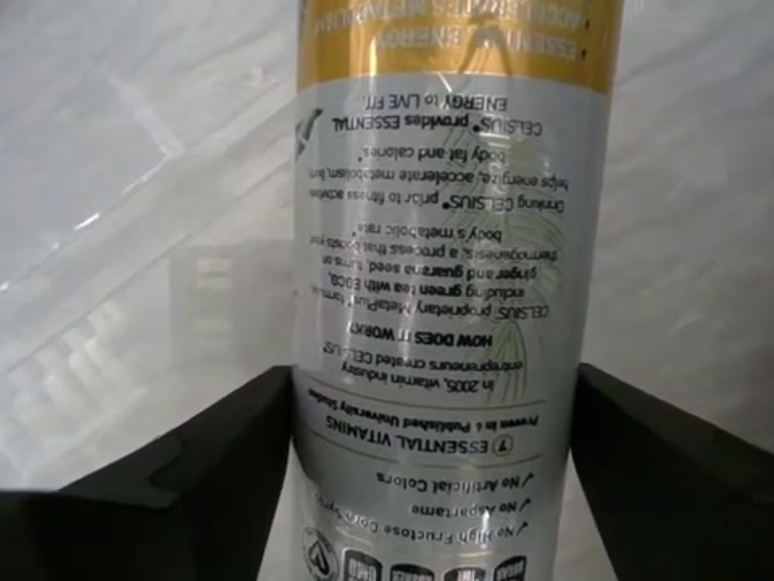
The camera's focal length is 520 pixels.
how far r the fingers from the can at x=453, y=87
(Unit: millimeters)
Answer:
62
